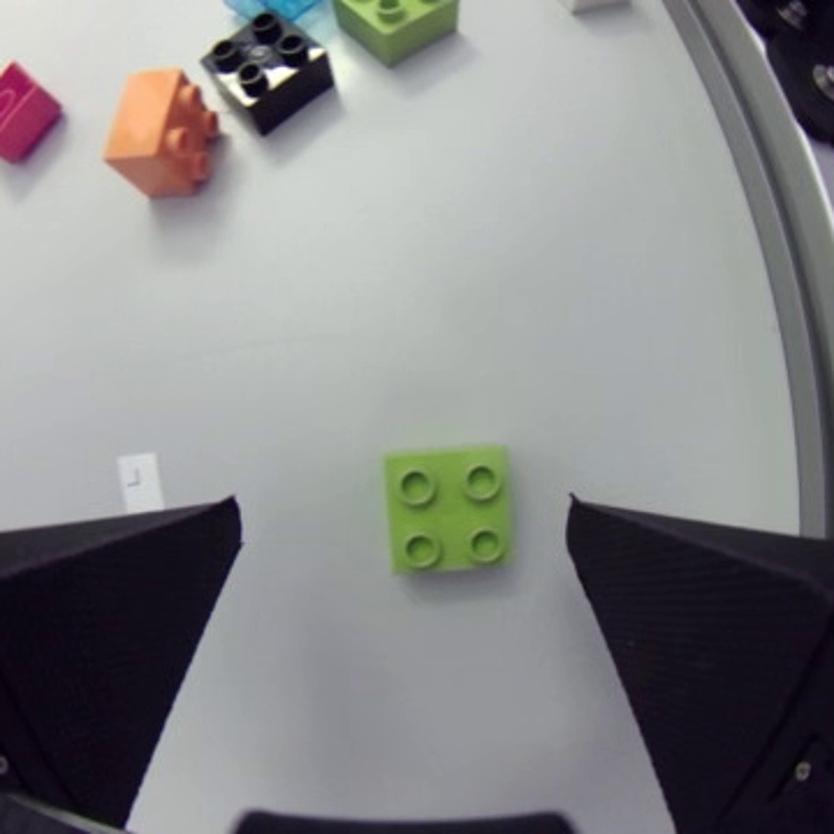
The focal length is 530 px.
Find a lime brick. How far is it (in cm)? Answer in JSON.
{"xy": [448, 510], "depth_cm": 12.8}
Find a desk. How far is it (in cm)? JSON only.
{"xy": [612, 276], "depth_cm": 15.0}
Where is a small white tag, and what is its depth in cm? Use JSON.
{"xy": [137, 483], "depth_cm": 15.0}
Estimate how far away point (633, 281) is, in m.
0.150
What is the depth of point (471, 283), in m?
0.151
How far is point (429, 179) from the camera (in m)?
0.154
